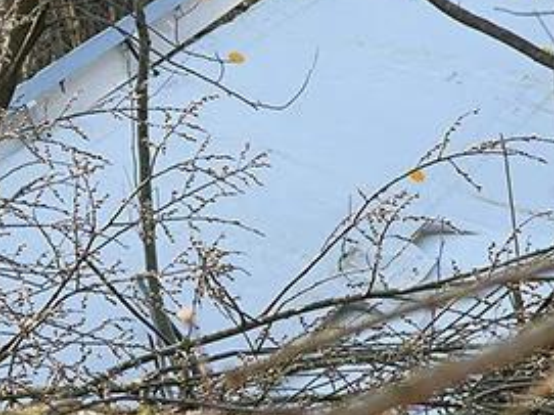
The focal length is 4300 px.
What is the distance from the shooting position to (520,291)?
471 inches

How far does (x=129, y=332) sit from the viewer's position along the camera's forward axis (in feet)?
40.7

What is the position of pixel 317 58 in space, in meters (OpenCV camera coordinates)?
(0.19, -0.68, 19.49)

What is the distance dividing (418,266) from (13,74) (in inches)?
71.6

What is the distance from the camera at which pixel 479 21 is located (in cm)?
957

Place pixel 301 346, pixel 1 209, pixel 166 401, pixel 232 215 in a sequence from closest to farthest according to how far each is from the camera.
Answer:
1. pixel 301 346
2. pixel 166 401
3. pixel 1 209
4. pixel 232 215

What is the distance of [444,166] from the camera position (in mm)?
17439

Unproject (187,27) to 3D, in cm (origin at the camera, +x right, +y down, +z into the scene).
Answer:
(-41, -81, 1939)

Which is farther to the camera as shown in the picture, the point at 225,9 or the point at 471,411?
the point at 225,9

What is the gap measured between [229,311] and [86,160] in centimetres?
62

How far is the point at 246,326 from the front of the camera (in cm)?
1093

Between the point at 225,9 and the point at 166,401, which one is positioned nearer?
the point at 166,401

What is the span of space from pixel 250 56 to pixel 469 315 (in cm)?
820

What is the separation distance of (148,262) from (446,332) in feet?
10.7

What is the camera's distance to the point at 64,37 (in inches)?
897

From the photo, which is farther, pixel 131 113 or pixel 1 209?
pixel 131 113

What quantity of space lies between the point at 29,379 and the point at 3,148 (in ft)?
18.1

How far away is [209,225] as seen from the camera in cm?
1725

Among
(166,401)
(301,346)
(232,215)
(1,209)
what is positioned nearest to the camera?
(301,346)

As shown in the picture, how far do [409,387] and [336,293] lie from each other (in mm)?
11519

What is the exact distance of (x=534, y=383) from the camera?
31.4ft

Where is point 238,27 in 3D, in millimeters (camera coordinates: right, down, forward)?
(-179, -828, 19777)

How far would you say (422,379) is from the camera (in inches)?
125
